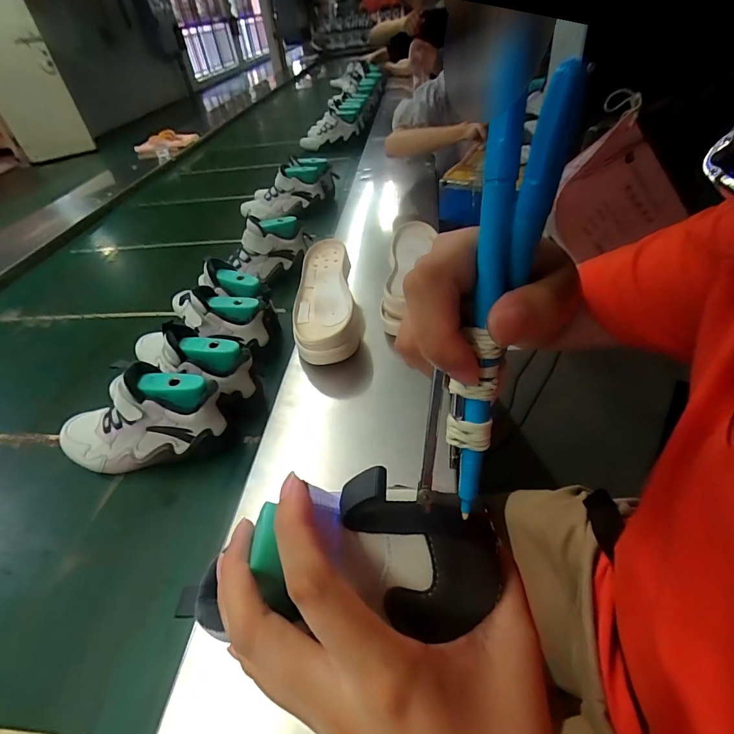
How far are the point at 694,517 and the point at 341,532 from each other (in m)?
0.236

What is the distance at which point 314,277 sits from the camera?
0.692 metres

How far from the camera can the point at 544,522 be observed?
0.465 m

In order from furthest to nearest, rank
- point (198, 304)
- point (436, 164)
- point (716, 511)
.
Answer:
point (436, 164) > point (198, 304) > point (716, 511)

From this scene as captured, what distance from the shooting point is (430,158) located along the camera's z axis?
3.884ft

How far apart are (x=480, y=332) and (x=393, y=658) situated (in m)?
0.118

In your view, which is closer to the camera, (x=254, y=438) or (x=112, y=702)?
(x=112, y=702)

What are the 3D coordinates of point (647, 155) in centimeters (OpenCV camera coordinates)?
(30.1, -22.7, 44.9)

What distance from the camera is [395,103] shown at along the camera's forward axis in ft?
7.085

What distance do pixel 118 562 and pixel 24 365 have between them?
46.7cm

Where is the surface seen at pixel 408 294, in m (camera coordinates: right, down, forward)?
(0.014, -0.025, 0.143)

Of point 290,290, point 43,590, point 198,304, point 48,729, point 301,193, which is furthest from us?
point 301,193

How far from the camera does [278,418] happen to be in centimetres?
53.6

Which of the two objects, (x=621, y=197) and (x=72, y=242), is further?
(x=72, y=242)

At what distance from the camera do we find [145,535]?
469mm

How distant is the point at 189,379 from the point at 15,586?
0.273 meters

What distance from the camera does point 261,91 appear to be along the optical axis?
88.74 inches

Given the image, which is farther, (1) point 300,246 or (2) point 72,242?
(2) point 72,242

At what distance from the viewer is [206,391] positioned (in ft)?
1.604

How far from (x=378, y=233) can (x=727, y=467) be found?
2325 mm

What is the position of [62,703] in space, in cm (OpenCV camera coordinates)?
(-26.0, 28.8, 35.8)

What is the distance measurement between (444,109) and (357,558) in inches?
49.30

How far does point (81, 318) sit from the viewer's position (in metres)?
0.811
